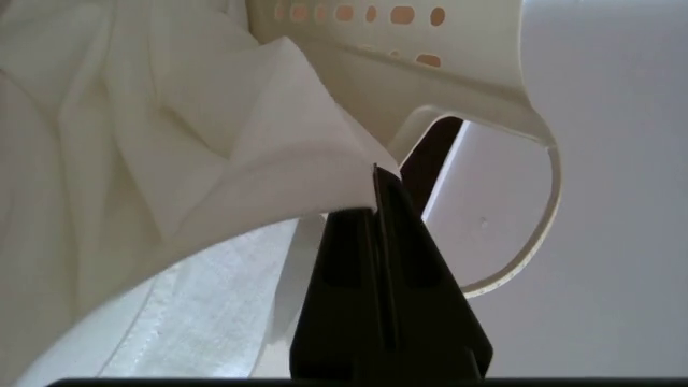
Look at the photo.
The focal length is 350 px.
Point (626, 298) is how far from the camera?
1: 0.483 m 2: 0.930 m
1
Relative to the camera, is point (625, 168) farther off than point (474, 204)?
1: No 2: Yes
1
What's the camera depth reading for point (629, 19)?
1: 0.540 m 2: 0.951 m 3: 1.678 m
1
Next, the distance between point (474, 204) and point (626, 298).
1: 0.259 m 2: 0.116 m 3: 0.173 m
1
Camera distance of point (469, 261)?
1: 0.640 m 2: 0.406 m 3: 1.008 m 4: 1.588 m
1
